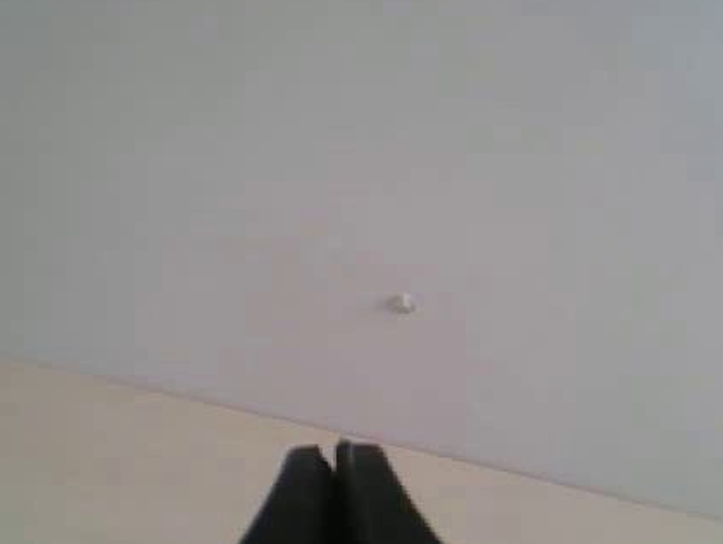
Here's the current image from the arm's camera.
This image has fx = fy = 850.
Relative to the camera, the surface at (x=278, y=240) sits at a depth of 65.6 centimetres.
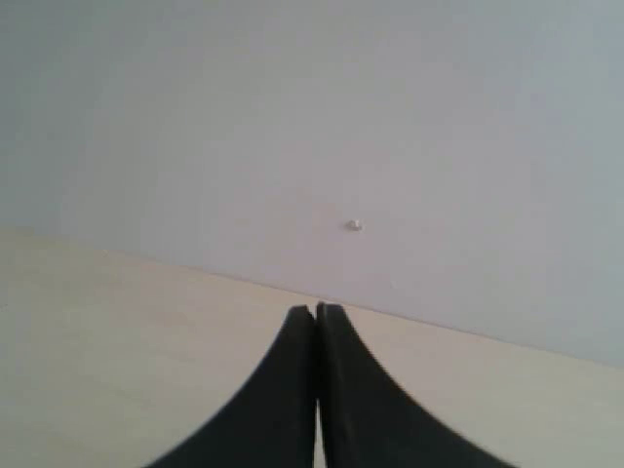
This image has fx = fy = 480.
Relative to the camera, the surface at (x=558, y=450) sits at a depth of 51.7 centimetres.
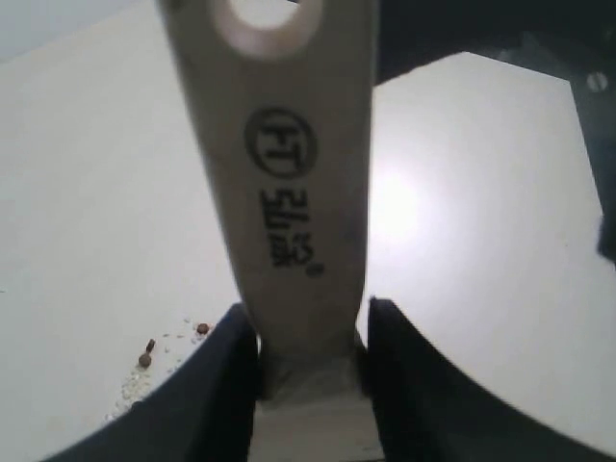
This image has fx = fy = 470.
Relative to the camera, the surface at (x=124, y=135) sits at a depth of 46.1 centimetres.
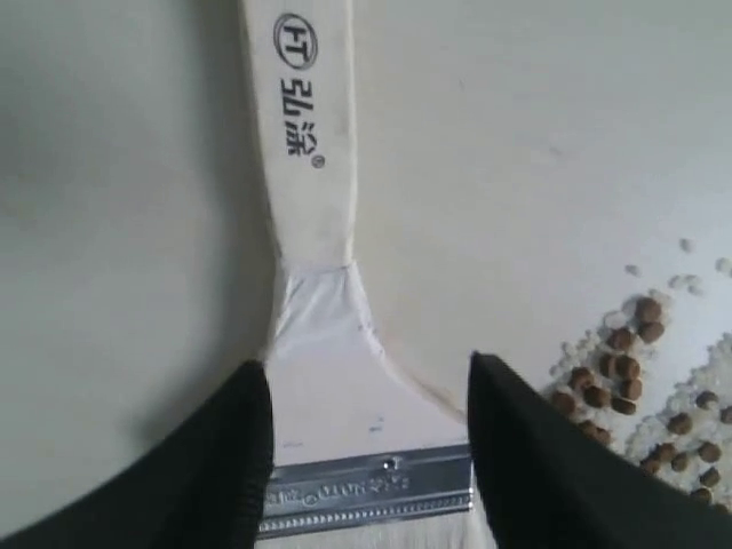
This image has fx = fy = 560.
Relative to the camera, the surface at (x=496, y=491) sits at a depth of 10.1 centimetres.
